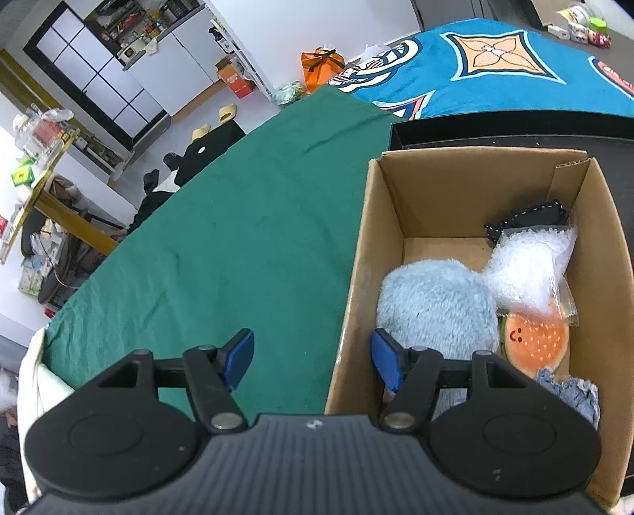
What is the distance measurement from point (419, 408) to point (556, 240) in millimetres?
149

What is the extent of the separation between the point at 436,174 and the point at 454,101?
0.231m

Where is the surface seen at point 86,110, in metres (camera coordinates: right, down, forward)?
(-2.196, -1.486, 1.921)

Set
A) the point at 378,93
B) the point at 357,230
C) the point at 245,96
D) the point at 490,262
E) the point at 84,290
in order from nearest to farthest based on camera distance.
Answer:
the point at 490,262, the point at 357,230, the point at 378,93, the point at 84,290, the point at 245,96

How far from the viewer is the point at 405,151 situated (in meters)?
0.161

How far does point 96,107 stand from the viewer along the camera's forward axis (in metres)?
1.991

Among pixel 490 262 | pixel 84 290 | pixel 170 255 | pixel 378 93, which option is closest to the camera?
pixel 490 262

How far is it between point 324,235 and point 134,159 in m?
2.783

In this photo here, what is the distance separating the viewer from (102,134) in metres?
2.162

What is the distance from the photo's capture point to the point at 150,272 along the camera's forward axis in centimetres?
43.1

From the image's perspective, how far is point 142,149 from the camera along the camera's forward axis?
2286mm

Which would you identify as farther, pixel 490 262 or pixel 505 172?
pixel 490 262

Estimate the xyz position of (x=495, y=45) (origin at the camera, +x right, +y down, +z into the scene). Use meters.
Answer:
(0.299, -0.358, 0.311)

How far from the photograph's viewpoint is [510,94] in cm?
26.6

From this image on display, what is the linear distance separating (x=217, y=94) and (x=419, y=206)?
2.344 m

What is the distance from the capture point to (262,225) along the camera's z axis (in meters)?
0.352

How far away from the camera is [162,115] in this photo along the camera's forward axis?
2.358 m

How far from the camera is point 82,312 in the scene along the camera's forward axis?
514 mm

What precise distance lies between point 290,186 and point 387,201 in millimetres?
198

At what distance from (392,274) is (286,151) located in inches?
11.92

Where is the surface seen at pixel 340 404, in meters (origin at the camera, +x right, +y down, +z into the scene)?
(0.012, 0.061, 0.118)

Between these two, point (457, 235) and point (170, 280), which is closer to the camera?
point (457, 235)

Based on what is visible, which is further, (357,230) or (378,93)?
(378,93)
